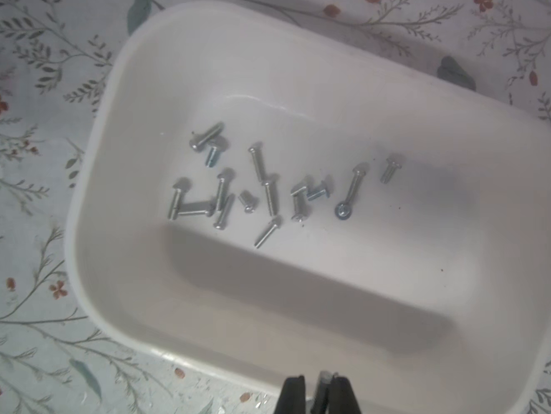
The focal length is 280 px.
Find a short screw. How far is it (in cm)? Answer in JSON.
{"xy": [229, 199], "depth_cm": 19.9}
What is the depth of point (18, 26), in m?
0.20
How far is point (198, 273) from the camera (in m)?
0.20
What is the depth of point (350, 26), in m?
0.20
